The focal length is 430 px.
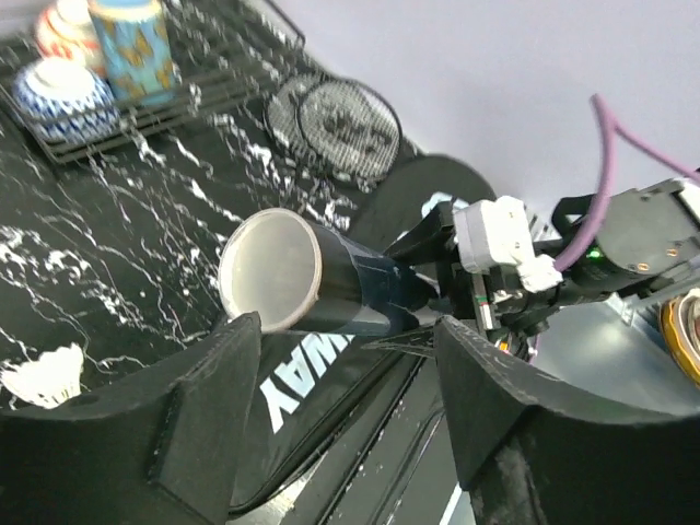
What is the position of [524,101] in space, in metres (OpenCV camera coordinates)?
(0.296, -0.283, 0.724)

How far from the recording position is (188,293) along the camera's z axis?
52.6 centimetres

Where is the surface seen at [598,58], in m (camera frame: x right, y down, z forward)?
(0.369, -0.311, 0.630)

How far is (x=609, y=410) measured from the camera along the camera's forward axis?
2.65 inches

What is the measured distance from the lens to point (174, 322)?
503mm

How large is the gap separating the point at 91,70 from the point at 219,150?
187 millimetres

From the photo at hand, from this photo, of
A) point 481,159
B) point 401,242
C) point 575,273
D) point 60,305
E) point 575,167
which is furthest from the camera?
point 481,159

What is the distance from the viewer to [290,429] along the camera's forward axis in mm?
484

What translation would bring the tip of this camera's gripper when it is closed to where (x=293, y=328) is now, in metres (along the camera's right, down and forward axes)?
(-0.028, 0.013, 0.070)

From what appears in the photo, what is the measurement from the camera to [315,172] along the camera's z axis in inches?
27.20

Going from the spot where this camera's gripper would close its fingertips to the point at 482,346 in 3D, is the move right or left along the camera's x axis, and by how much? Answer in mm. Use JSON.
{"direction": "right", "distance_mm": 36}

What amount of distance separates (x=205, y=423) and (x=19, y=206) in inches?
21.57

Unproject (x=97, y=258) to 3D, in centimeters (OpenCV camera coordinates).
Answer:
(-30.2, -0.9, 50.3)

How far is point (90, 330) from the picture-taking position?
466 mm

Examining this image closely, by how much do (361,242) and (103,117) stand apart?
0.385m

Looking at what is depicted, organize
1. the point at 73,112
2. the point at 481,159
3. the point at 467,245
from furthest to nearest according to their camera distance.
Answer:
the point at 481,159, the point at 73,112, the point at 467,245

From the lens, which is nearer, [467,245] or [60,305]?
[467,245]

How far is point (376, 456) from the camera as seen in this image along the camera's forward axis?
20.61 inches

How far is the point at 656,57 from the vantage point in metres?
0.593

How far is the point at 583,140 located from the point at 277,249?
67.8 cm

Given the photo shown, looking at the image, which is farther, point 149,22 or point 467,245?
point 149,22

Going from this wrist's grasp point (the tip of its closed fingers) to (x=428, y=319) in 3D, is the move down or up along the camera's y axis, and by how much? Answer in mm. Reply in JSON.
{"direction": "down", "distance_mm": 24}

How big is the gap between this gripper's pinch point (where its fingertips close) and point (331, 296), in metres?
0.075

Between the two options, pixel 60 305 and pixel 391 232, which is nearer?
pixel 60 305

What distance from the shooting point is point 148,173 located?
22.71 inches

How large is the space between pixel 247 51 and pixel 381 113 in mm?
265

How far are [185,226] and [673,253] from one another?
519 mm
